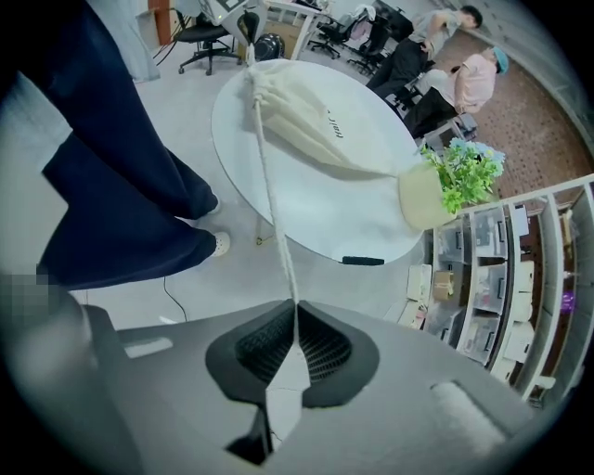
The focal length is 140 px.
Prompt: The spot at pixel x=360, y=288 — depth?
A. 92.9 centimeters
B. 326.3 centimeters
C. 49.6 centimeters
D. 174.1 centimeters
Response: A. 92.9 centimeters

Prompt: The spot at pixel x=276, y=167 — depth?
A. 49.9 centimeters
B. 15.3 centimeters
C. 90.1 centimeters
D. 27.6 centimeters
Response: B. 15.3 centimeters

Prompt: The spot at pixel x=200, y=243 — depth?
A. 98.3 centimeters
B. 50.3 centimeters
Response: B. 50.3 centimeters

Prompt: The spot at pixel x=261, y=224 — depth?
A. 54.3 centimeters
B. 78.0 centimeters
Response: B. 78.0 centimeters

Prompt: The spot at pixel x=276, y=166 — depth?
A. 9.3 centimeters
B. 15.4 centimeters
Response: B. 15.4 centimeters

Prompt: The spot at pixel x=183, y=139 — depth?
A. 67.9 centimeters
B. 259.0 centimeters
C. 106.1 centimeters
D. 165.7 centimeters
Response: A. 67.9 centimeters

